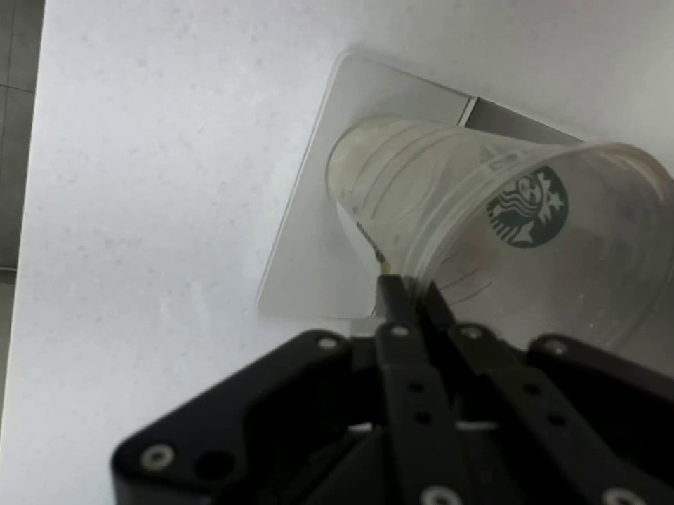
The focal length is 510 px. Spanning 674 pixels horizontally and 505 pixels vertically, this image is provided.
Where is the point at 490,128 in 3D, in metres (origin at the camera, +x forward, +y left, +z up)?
(0.347, -0.101, 0.083)

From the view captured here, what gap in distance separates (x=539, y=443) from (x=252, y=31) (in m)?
0.261

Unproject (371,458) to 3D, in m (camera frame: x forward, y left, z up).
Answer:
(0.088, -0.006, -0.035)

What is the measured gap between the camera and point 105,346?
348 millimetres

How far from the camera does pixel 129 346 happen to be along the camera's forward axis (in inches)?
13.94

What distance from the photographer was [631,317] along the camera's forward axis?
0.695 feet

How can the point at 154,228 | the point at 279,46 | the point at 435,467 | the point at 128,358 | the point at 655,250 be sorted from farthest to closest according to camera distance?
the point at 128,358
the point at 154,228
the point at 279,46
the point at 655,250
the point at 435,467

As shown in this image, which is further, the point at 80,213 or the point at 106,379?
the point at 106,379

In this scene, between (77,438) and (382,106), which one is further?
(77,438)

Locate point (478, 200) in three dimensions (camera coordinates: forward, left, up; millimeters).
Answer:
(157, -42, 16)

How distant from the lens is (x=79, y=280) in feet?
1.039

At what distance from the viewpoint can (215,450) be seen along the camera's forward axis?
0.283 feet

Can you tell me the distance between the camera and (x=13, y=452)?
0.364 metres

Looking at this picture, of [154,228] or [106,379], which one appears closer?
[154,228]

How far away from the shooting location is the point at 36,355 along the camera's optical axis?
13.07 inches

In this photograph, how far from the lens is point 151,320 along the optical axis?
35.0 cm

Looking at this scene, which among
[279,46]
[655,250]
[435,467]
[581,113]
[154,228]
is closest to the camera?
[435,467]

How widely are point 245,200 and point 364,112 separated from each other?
0.093 metres

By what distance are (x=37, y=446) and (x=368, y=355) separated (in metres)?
0.355

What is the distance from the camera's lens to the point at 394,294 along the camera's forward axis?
0.152 meters

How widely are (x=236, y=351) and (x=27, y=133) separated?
92.6 cm

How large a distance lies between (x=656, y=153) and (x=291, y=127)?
31.6 cm
